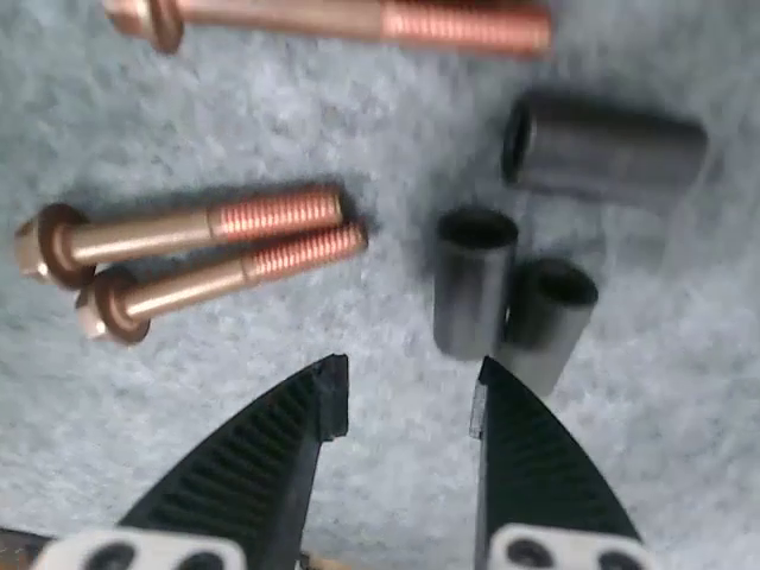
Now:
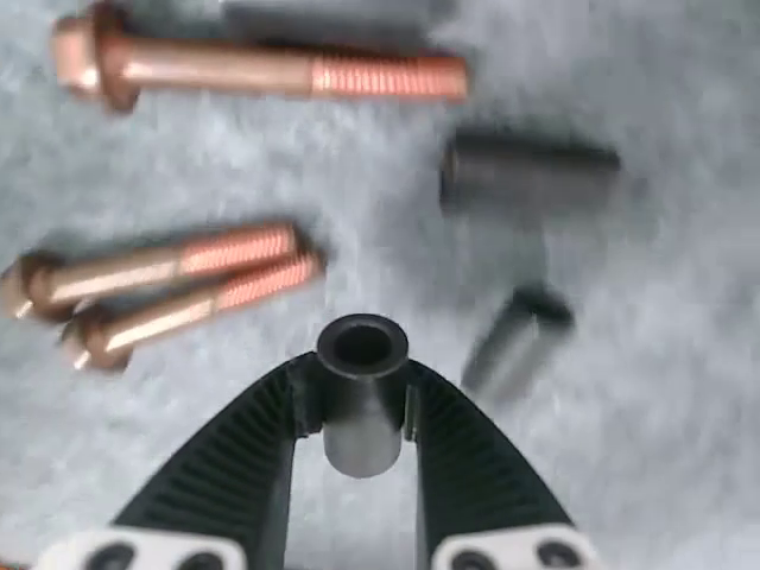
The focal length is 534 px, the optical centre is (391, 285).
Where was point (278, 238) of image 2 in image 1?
[321, 204]
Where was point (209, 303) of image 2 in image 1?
[240, 272]
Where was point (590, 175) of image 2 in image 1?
[677, 148]
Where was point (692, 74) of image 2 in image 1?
out of view
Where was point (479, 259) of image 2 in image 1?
[532, 238]
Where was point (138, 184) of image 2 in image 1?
[172, 135]
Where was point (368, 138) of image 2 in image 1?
[430, 97]
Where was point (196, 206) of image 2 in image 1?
[234, 163]
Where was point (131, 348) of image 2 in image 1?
[149, 317]
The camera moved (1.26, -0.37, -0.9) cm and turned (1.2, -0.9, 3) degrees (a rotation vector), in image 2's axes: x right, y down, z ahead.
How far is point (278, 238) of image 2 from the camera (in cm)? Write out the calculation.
Same point in image 1: (321, 204)
Lens distortion: small
With the camera's turn undone = (321, 204) rotated by (-1.2, 0.9, -3) degrees = (326, 219)
Shift in x = 326 - 278 = 48 px
Pixels from centre = 326 - 391 = -65 px
Depth = (focal length * move right - pixels from centre * move ahead) / shift = (534 * 1.26 - (-65) * (-0.9)) / 48 = (672.84 - 58.5) / 48 = 614.34 / 48 = 12.8 cm
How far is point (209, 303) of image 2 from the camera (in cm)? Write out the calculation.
Same point in image 1: (240, 272)
Lens distortion: small
With the camera's turn undone = (240, 272) rotated by (-1.2, 0.9, -3) degrees = (249, 291)
Shift in x = 249 - 209 = 40 px
Pixels from centre = 249 - 391 = -142 px
Depth = (focal length * move right - pixels from centre * move ahead) / shift = (534 * 1.26 - (-142) * (-0.9)) / 40 = (672.84 - 127.8) / 40 = 545.04 / 40 = 13.6 cm
